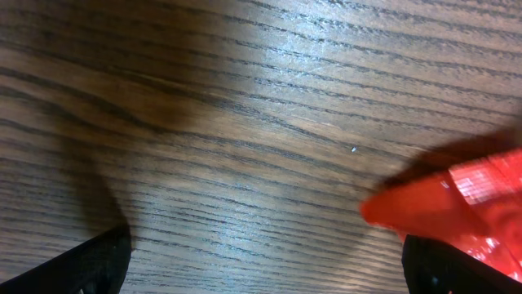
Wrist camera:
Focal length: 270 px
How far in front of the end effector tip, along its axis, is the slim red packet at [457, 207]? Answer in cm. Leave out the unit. 1.2
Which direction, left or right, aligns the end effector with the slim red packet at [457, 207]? right
